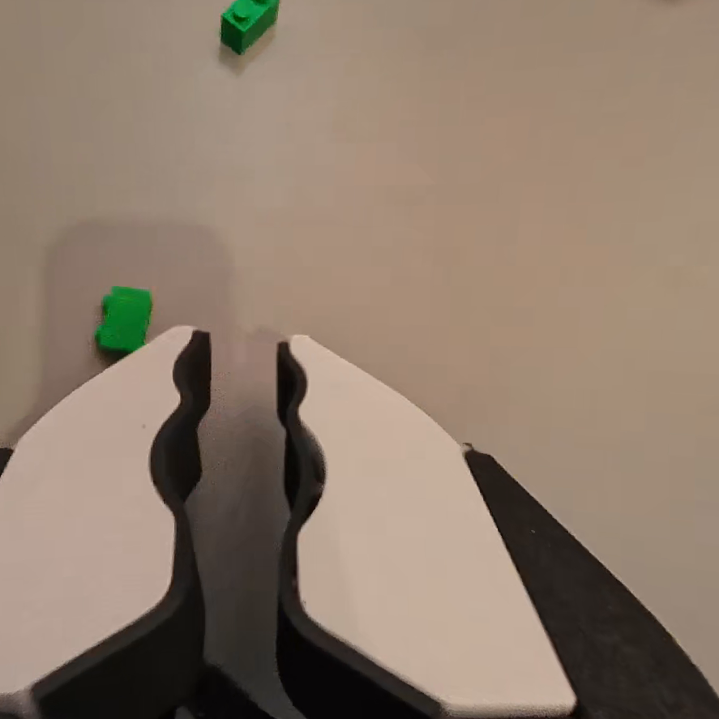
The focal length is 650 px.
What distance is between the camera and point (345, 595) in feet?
0.24

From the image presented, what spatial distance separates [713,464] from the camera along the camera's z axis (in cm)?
18.7

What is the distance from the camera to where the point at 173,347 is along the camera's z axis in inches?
4.49

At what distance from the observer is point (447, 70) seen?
20.0 centimetres

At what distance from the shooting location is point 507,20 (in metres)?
0.21

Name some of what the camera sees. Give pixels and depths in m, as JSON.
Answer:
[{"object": "loose green brick", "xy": [123, 320], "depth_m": 0.151}]
